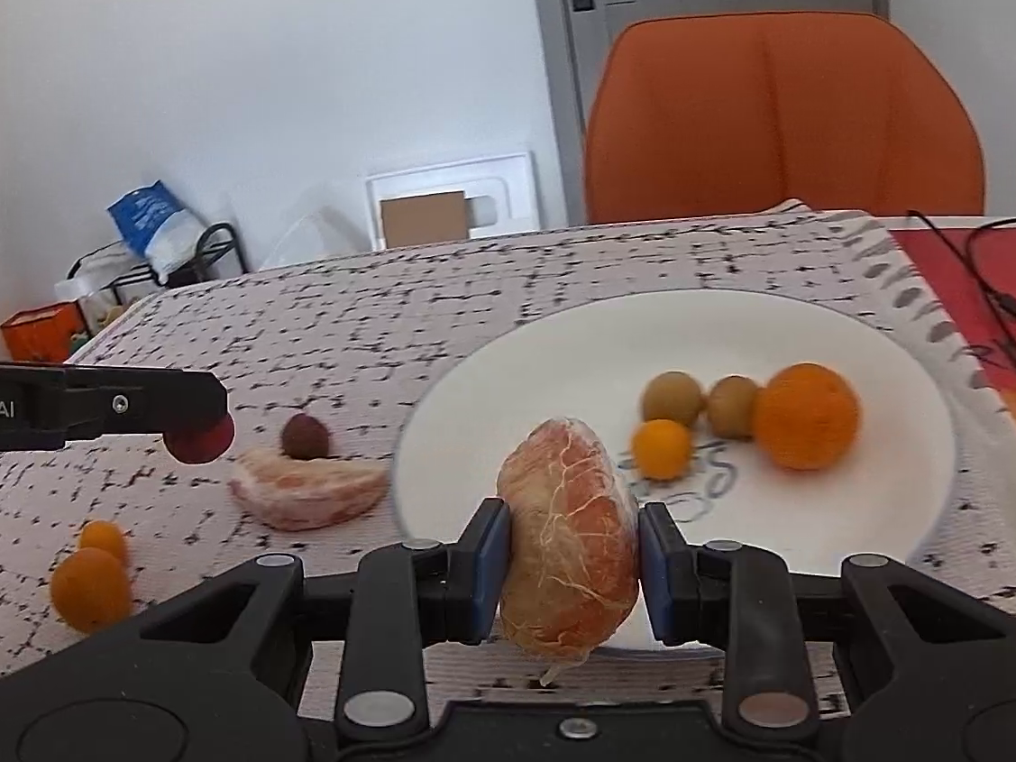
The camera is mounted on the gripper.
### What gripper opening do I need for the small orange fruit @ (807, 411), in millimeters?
41 millimeters

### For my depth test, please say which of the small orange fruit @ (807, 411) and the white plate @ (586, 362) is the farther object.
The white plate

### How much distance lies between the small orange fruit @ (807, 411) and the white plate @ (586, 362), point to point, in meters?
0.113 meters

